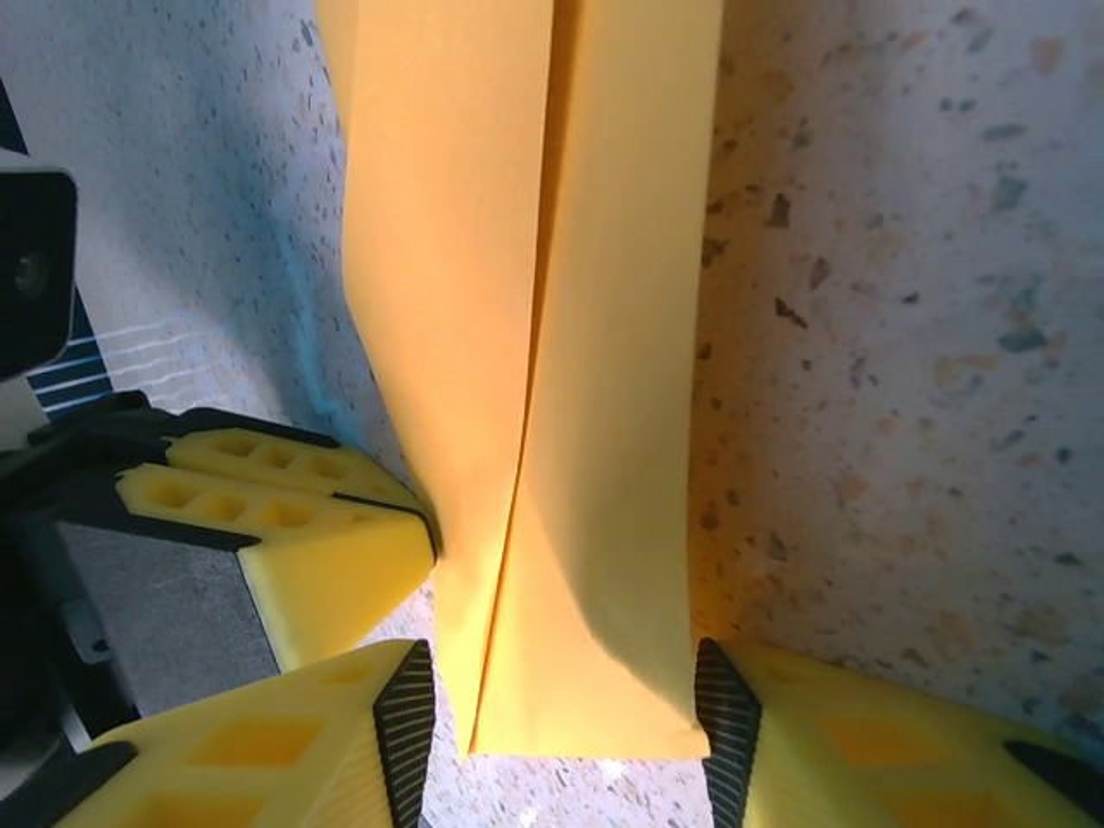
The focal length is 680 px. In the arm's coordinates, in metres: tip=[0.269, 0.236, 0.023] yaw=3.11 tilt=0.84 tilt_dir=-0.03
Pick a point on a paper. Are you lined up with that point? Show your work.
Paper: at (526, 138)
Going straight down, the gripper lands at: (628, 626)
Gap right in the image ≈ -0.022 m
Gap up in the image ≈ 0.066 m
Image right, in the arm's axes = (cos(yaw), sin(yaw)) = (cos(3.11), sin(3.11)) = (-1.000, 0.032)
Image up, in the arm's axes = (-sin(yaw), cos(yaw)) = (-0.032, -1.000)
Move = gap right × image right + gap up × image up = -0.022 × (-1.000, 0.032) + 0.066 × (-0.032, -1.000) = (0.020, -0.067) m
New position = tip + move = (0.269, 0.236) + (0.020, -0.067) = (0.289, 0.169) m
Length of the move = √(0.020² + (-0.067)²) = 0.070 m
Lined up (within 0.02 m)? 0.070 ≥ 0.02, so no
